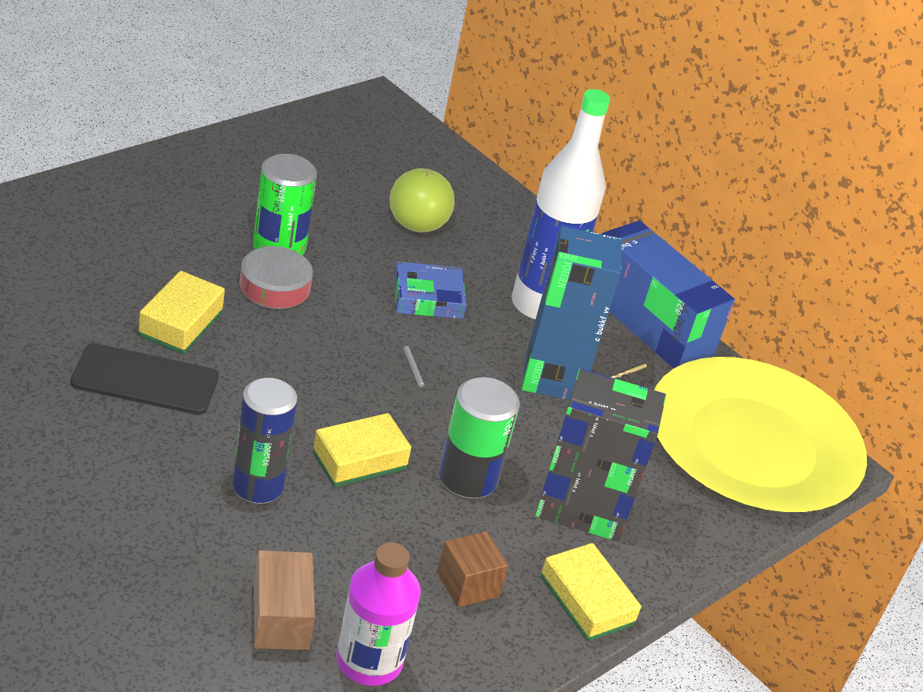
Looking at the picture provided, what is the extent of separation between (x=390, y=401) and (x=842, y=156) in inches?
25.43

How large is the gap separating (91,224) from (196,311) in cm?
23.8

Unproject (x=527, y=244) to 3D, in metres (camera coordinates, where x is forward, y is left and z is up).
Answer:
(1.879, -0.080, 0.123)

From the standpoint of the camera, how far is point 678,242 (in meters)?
2.17

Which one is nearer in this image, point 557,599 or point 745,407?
point 557,599

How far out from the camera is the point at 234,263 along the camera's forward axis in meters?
1.90

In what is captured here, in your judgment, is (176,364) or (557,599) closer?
(557,599)

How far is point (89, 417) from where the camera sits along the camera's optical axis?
1.65m

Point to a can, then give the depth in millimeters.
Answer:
(284,202), 1849 millimeters

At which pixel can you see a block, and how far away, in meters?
[472, 569], 1.519 meters

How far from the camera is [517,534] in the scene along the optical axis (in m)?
1.63

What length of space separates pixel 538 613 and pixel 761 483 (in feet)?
1.15

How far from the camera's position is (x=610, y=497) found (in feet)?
5.30

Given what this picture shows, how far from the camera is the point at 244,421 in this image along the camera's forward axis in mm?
1537

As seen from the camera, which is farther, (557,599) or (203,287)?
(203,287)

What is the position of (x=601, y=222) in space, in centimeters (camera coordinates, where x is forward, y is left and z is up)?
(227.9, -20.5, 18.1)

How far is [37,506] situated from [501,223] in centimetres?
77.2

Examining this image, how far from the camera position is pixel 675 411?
1814 mm

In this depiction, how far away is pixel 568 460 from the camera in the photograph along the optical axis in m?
1.60
